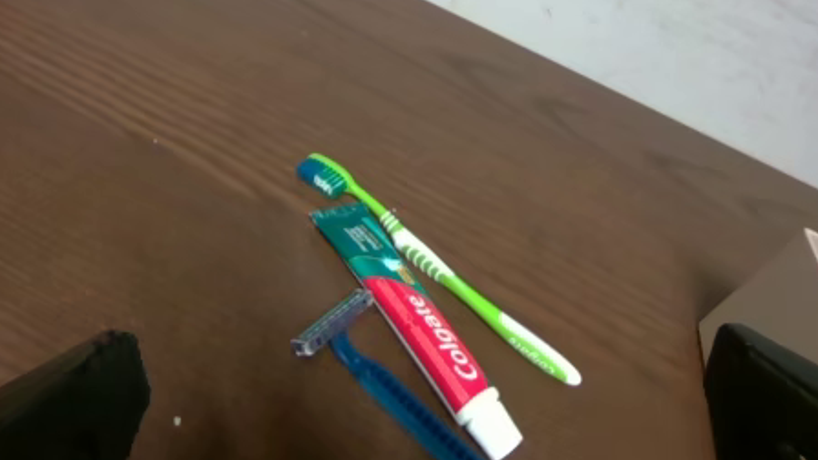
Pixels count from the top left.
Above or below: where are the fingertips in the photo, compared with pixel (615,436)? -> Above.
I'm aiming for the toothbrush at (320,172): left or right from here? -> Left.
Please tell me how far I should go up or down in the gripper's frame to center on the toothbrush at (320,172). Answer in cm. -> Down 8.5 centimeters.
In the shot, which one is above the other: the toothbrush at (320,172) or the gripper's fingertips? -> The toothbrush at (320,172).
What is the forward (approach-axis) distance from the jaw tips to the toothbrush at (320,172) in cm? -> About 22.1 centimeters.
